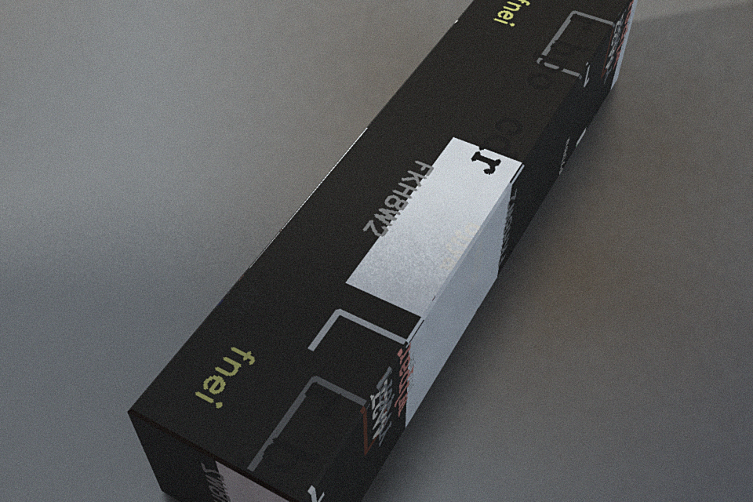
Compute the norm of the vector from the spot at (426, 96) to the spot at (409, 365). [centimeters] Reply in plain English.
9 cm or so.
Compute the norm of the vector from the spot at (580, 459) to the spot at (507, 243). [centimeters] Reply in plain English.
7 cm or so.
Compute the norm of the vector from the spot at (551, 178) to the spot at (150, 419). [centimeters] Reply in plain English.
15 cm or so.
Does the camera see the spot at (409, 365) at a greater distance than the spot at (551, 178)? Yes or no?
no
